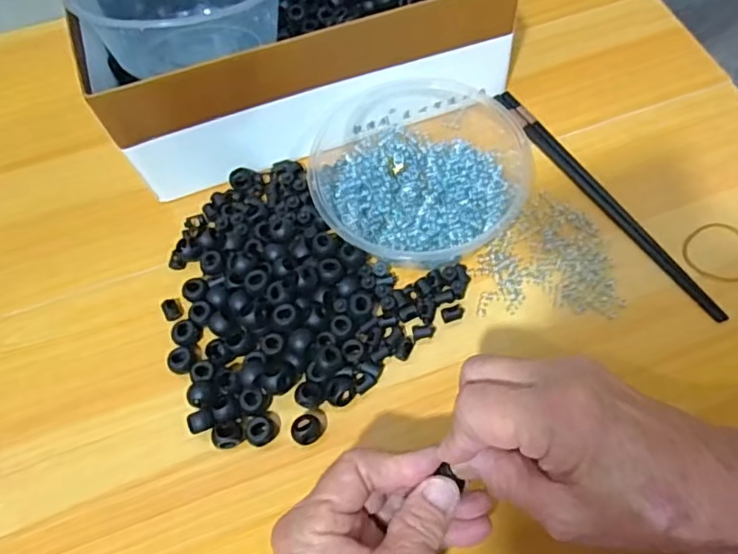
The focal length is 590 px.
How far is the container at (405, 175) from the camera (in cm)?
41.8
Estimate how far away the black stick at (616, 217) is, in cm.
43.2
